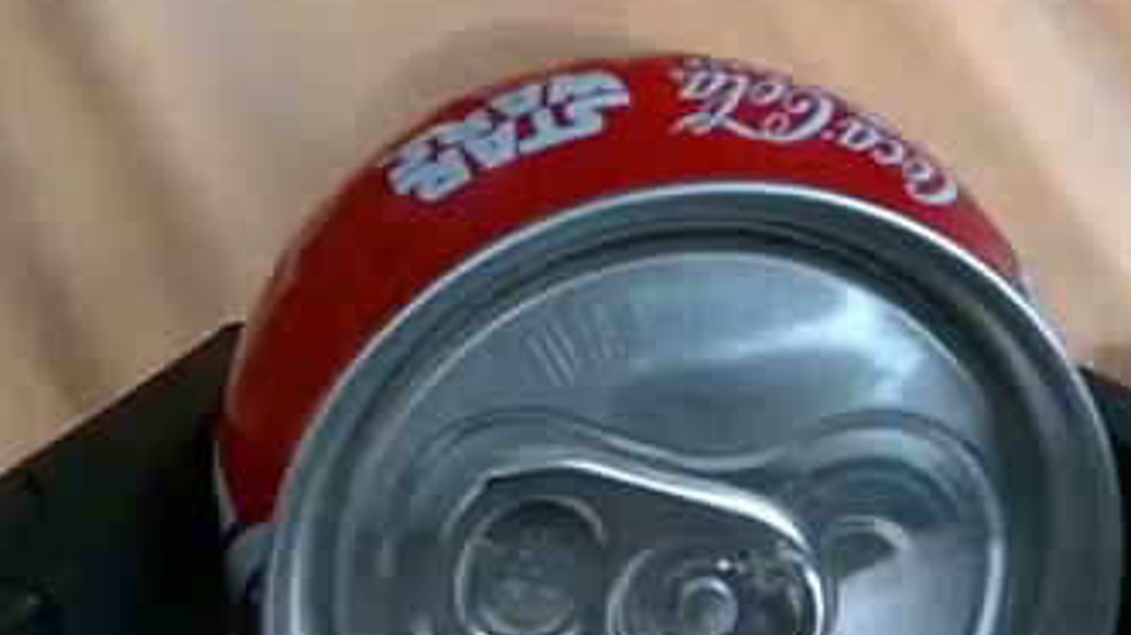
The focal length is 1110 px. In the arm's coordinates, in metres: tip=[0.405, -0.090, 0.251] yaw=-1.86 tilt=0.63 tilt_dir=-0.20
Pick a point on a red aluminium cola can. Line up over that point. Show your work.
Red aluminium cola can: at (674, 472)
Going straight down, the gripper lands at: (648, 365)
Gap right in the image ≈ 0.000 m
Gap up in the image ≈ -0.010 m
Image right, in the arm's axes = (cos(yaw), sin(yaw)) = (cos(-1.86), sin(-1.86)) = (-0.285, -0.958)
Image up, in the arm's axes = (-sin(yaw), cos(yaw)) = (0.958, -0.285)
Move = gap right * image right + gap up * image up = 0.000 * (-0.285, -0.958) + (-0.010) * (0.958, -0.285) = (-0.010, 0.003) m
Goal = tip + move = (0.405, -0.090) + (-0.010, 0.003) = (0.395, -0.087) m
Distance to move = sqrt((-0.010)^2 + 0.003^2) = 0.010 m
Already lined up (within 0.02 m)? 0.010 < 0.02, so yes
